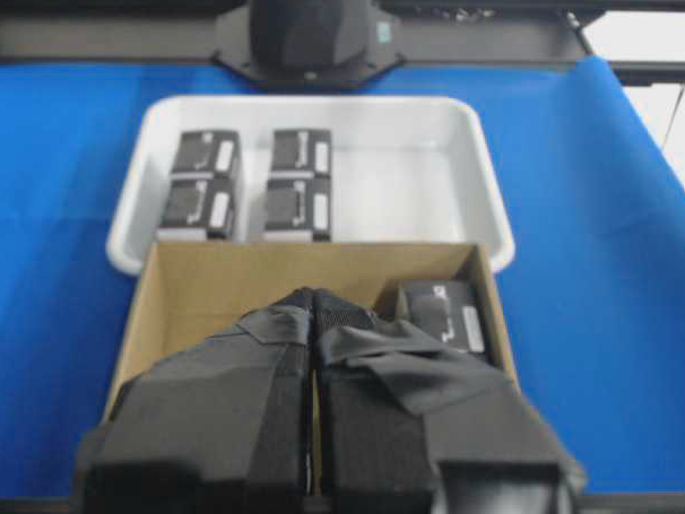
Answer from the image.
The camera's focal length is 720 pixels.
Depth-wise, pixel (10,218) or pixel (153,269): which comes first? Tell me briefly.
Going with pixel (153,269).
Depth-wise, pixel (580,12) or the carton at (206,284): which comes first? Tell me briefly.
Going with the carton at (206,284).
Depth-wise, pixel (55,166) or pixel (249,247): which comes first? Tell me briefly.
Going with pixel (249,247).
